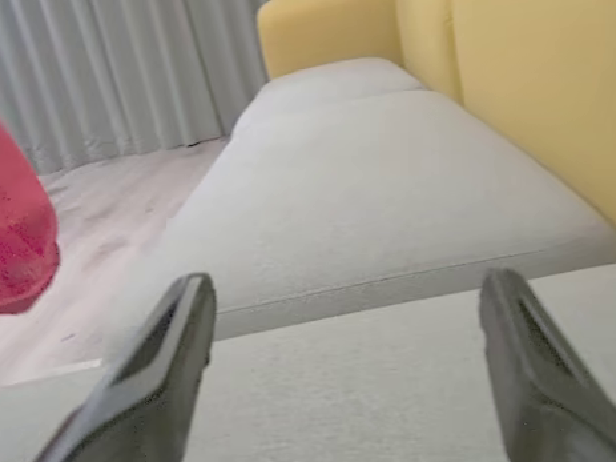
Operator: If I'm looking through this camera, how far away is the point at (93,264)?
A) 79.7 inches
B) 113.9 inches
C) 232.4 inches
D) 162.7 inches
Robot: A)
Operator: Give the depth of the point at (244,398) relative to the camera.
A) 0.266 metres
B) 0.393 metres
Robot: B)
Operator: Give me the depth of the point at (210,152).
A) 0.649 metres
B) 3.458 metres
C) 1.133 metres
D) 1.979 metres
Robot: B)
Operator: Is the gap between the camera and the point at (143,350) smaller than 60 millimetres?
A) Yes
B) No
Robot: B)
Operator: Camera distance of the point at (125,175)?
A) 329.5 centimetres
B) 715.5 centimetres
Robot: A)
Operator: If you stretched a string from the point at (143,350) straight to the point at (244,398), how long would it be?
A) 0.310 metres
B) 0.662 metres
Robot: A)
